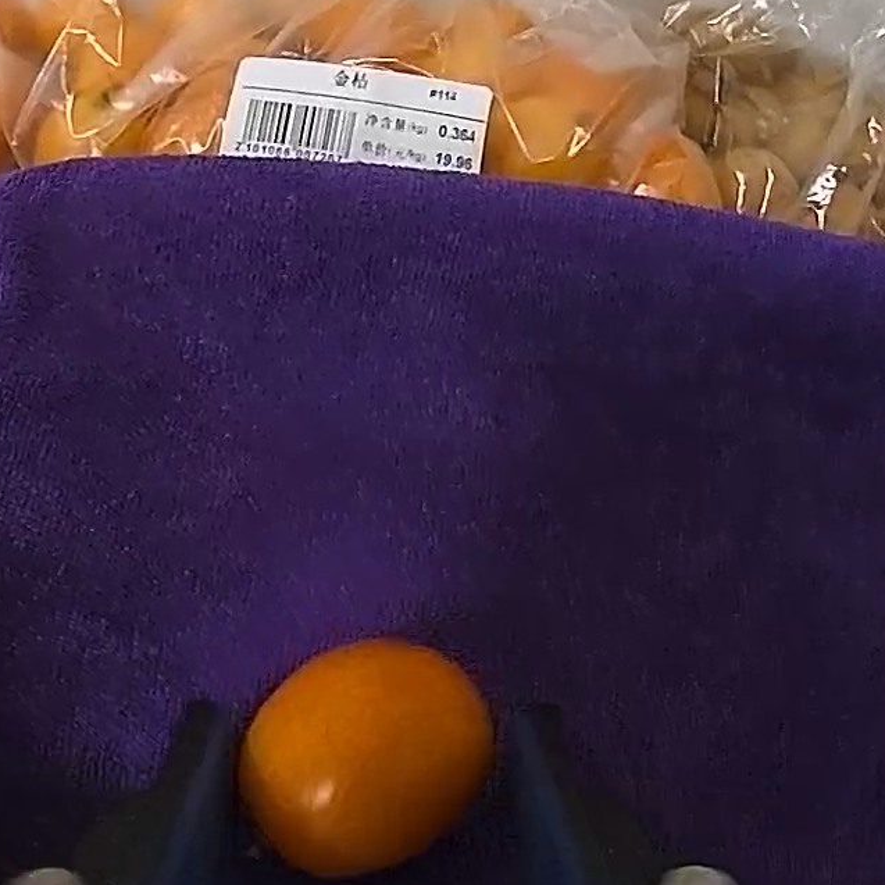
Operator: If the arm reached for the image centre instead of the purple terry towel at [789, 506], which way would it be off from the purple terry towel at [789, 506], right or left?
(A) right
(B) left
Robot: B
Operator: Which way should the camera pan to push the purple terry towel at [789, 506] further from the centre of the view, right or left?
(A) left
(B) right
Robot: A
